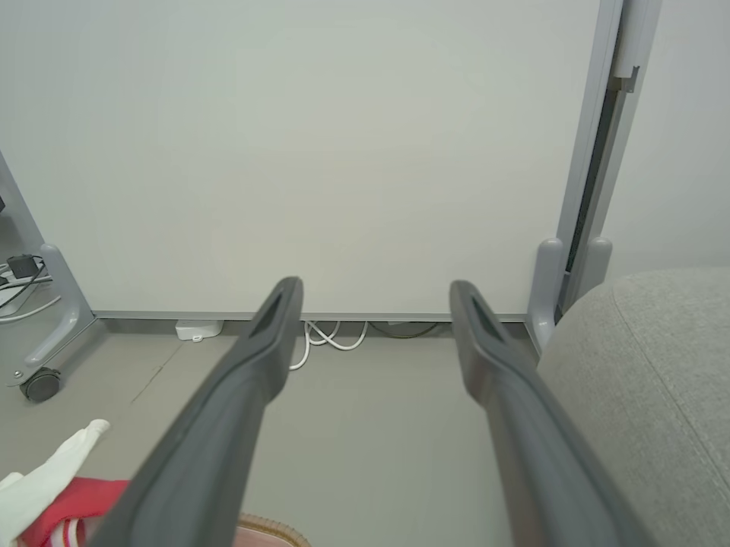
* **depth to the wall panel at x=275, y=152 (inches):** 23.3
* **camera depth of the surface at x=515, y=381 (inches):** 2.8
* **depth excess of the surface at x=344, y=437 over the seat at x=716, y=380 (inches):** 15.0
